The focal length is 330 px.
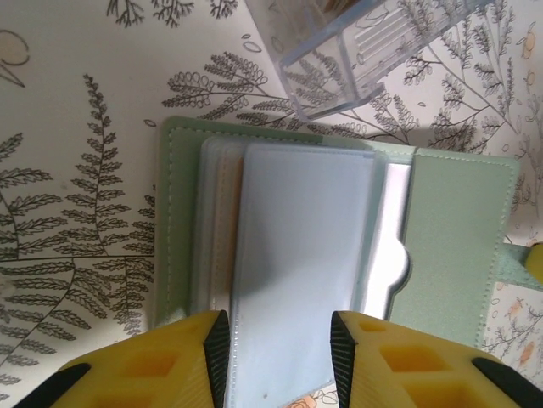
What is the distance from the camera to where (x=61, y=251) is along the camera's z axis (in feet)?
0.289

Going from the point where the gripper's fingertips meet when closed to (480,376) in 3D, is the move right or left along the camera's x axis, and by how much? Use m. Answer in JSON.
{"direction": "right", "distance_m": 0.034}

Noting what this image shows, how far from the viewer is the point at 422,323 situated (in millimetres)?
159

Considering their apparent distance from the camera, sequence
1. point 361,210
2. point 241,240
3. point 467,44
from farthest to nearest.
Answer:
point 467,44
point 361,210
point 241,240

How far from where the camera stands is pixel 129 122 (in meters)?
0.090

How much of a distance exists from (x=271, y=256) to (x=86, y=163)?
58 millimetres

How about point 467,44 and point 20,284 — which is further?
point 467,44

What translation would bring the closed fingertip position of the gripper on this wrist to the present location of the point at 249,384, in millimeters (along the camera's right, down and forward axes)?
(-10, 27, 18)

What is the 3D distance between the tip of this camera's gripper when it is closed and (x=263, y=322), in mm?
16

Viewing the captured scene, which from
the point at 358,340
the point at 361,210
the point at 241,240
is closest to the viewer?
the point at 358,340

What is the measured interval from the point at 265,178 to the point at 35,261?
6.5 centimetres

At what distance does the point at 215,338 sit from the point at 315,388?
0.255ft

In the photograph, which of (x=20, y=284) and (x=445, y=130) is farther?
(x=445, y=130)

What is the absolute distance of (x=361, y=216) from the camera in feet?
0.418

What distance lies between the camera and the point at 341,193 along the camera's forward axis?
0.116 metres

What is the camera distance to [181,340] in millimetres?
73

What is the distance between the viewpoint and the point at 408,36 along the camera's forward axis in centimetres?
13.4

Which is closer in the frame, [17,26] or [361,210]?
[17,26]

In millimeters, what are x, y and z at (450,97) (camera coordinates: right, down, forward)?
(84, -51, 156)

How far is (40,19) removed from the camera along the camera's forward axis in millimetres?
76

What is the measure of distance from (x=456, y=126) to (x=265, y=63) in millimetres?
110

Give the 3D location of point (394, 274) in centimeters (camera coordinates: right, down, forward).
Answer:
(5.6, 3.3, 15.4)

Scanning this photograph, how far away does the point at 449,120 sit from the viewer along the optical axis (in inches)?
6.27

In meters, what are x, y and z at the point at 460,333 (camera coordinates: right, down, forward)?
(0.094, 0.065, 0.165)

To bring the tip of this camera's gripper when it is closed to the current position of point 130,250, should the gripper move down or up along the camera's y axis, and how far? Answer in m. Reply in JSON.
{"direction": "up", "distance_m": 0.021}

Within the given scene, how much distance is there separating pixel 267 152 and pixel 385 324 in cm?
5.5

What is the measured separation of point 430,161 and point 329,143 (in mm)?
53
